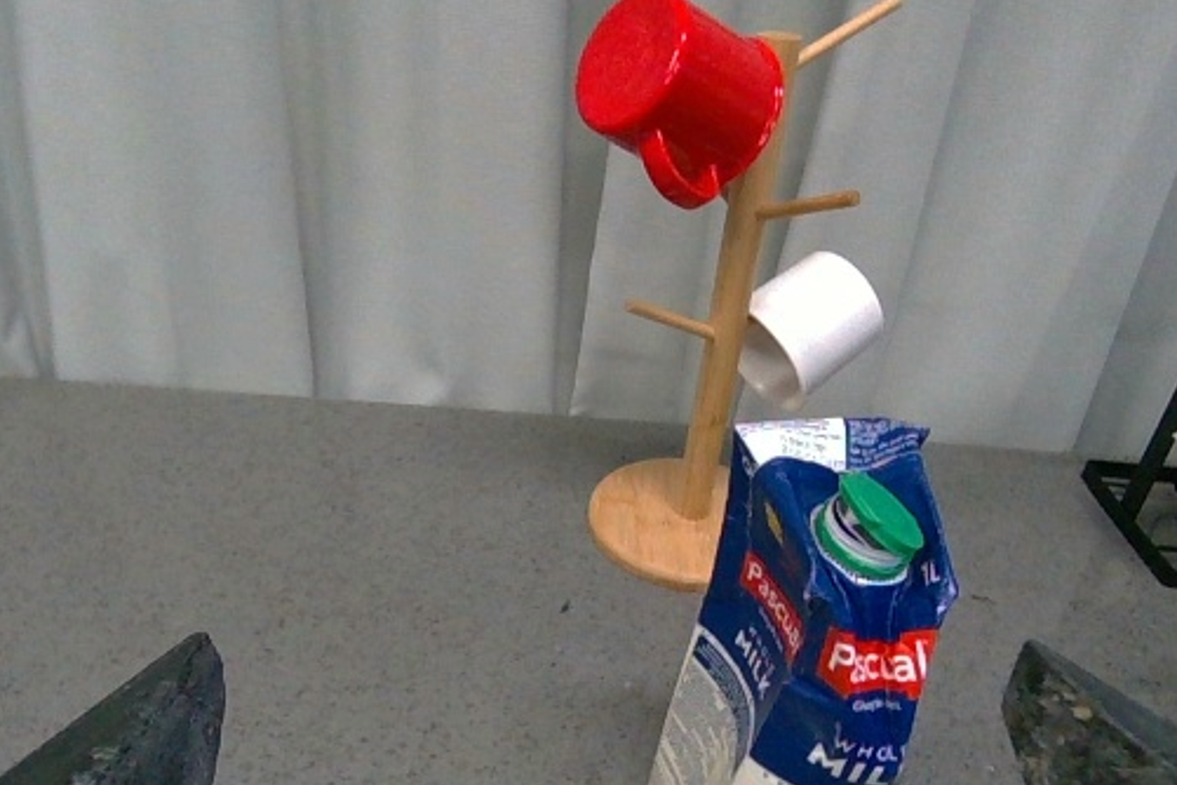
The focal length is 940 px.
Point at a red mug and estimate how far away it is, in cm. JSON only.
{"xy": [675, 85], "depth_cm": 39.1}
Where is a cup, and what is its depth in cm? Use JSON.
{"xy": [816, 313], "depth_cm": 51.2}
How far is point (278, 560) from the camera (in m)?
0.551
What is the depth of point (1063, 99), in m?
0.577
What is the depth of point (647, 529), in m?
0.578
